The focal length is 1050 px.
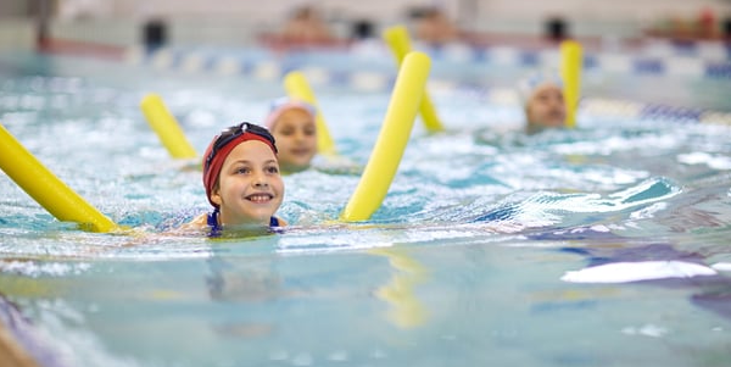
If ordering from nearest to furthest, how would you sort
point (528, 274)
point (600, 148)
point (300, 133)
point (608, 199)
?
point (528, 274)
point (608, 199)
point (300, 133)
point (600, 148)

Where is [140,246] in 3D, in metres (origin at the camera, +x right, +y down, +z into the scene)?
(-0.70, 0.20, 3.26)

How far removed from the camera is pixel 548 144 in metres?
6.81

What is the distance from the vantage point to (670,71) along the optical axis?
39.5 feet

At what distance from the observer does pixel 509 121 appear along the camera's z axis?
8975 mm

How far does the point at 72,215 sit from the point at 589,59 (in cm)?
1032

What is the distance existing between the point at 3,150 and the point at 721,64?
1025 centimetres

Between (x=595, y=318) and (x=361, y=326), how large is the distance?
2.01 ft

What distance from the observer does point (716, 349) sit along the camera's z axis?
2.53m

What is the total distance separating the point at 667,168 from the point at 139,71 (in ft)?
34.4

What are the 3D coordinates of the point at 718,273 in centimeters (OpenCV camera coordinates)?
(101, 26, 300)

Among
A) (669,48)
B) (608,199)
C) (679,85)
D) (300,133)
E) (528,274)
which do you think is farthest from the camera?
(669,48)

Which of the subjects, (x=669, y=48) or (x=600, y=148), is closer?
(x=600, y=148)

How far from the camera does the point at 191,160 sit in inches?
222

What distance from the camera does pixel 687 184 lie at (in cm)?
471

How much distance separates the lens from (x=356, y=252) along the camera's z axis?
3131mm

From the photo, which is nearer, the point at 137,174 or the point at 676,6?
the point at 137,174

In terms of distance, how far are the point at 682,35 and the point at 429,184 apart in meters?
12.2

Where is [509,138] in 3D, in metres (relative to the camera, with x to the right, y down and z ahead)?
(0.98, -0.31, 7.10)

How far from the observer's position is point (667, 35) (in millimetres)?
16590

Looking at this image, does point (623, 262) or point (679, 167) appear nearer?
point (623, 262)

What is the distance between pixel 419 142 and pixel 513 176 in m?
1.54

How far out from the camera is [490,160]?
6128 millimetres
